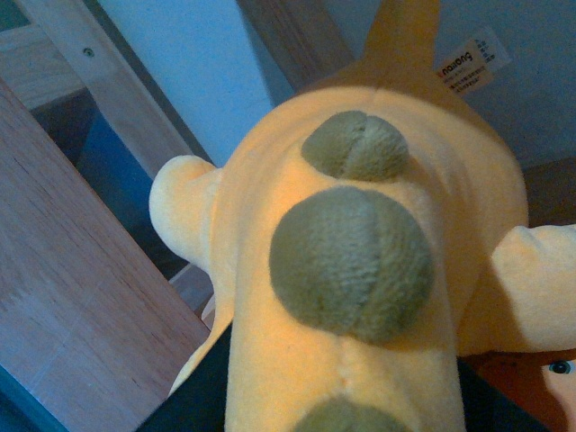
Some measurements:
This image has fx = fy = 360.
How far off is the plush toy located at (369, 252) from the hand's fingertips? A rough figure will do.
5 centimeters
